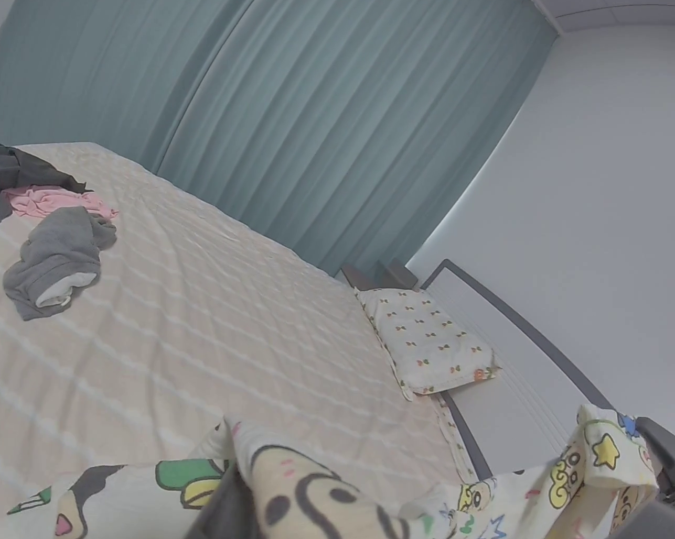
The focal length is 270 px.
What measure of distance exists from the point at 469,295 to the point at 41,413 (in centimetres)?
148.5

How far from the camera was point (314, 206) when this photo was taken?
1.63 metres

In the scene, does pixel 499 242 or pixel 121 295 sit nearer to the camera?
pixel 121 295

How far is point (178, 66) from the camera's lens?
1.11 metres

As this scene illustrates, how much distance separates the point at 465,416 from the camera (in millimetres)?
937

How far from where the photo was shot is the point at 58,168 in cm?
57.3

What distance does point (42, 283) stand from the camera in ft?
0.81

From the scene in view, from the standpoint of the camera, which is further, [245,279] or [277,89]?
[277,89]

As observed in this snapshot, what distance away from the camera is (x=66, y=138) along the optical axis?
42.63 inches

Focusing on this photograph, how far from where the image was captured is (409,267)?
72.94 inches

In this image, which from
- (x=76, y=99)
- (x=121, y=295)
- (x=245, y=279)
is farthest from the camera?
(x=76, y=99)

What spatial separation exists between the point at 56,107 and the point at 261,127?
137.0 centimetres

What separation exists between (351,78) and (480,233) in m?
1.09

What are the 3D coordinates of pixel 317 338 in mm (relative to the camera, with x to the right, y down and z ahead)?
(-56, 203, 785)

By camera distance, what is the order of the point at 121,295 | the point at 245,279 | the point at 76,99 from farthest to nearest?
1. the point at 76,99
2. the point at 245,279
3. the point at 121,295

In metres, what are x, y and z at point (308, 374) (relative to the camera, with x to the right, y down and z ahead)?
(-0.062, 0.247, 0.610)

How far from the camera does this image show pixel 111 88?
1059 millimetres

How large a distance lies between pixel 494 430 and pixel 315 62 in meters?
1.85

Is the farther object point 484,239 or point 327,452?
point 484,239

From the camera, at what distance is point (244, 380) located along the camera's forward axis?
1.491ft

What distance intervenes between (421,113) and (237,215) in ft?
4.13

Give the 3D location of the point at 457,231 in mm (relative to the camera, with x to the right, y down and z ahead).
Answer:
(727, -233, 1631)

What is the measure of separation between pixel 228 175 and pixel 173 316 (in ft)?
3.95
